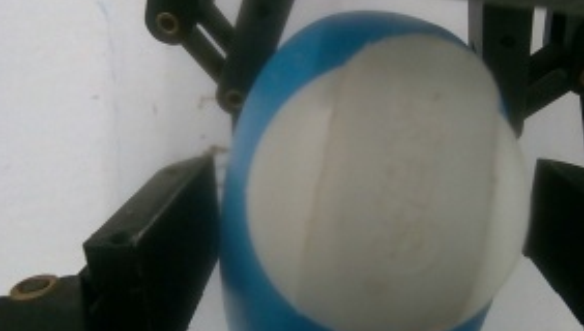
Q1. What depth does the camera see point <90, 226> at?
1. 0.15 m
2. 0.30 m
3. 1.16 m
4. 0.59 m
A1. 2. 0.30 m

Q2. Depth estimate for point <529, 315>, please.
1. 0.13 m
2. 0.09 m
3. 0.19 m
4. 0.27 m
A2. 4. 0.27 m

Q3. Range to point <504, 56>?
1. 0.12 m
2. 0.08 m
3. 0.19 m
4. 0.29 m
A3. 2. 0.08 m

Q4. What's the straight distance from point <96, 205> over to point <504, 56>?
1. 2.06 m
2. 0.54 m
3. 0.28 m
4. 1.05 m
A4. 3. 0.28 m

Q5. Point <96, 205>: more than 0.49 m from the lens or not?
1. No
2. Yes
A5. 1. No

Q6. Point <131, 185> is how far from the camera?
1. 1.94 m
2. 0.30 m
3. 0.55 m
4. 1.04 m
A6. 2. 0.30 m

Q7. Compute the depth of point <510, 42> in camera coordinates.
1. 0.13 m
2. 0.08 m
3. 0.22 m
4. 0.04 m
A7. 2. 0.08 m

Q8. depth of point <560, 315>
1. 0.10 m
2. 0.27 m
3. 0.17 m
4. 0.06 m
A8. 2. 0.27 m

